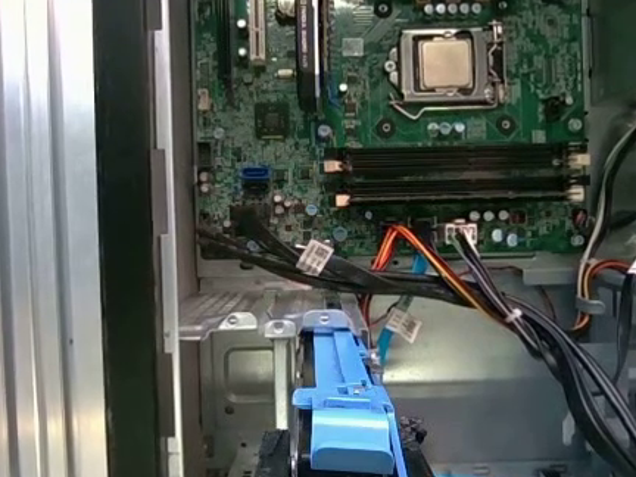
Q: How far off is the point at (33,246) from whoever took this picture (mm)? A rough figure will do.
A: ~382 mm
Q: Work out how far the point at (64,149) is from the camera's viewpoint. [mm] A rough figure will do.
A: ~379 mm
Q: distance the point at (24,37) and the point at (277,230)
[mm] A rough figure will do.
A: ~213 mm
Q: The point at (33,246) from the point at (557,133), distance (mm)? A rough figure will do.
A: ~347 mm
